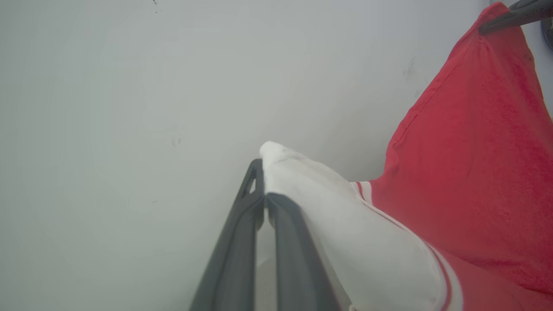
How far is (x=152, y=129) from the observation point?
0.43 meters

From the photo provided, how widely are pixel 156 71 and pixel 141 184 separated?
0.789 ft

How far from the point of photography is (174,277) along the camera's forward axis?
54.6cm

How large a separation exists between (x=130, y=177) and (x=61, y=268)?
27.1 cm

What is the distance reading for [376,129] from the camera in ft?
2.12

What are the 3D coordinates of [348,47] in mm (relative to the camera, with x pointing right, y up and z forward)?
(183, 255, 536)

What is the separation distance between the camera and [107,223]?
1.476ft

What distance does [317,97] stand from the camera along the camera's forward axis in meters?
0.54

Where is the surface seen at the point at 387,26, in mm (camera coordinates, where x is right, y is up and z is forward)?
(299, 326, 558)

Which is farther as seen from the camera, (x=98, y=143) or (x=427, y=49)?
(x=427, y=49)

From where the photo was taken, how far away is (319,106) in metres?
0.55

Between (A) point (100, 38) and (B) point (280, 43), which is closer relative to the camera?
(A) point (100, 38)

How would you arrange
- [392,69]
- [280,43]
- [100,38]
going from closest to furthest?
[100,38], [280,43], [392,69]

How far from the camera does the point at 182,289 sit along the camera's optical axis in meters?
0.56

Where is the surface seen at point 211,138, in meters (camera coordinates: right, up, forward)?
(-0.147, 0.021, 0.477)

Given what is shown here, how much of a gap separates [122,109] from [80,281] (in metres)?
0.43

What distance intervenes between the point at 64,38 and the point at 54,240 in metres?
0.41

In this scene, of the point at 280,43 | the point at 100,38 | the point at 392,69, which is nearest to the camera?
the point at 100,38

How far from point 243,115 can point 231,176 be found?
0.15m

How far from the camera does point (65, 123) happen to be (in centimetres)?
37.4

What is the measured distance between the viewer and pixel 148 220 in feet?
1.57

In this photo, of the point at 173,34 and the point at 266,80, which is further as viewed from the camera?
the point at 266,80

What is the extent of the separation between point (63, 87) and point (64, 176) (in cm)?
17.4
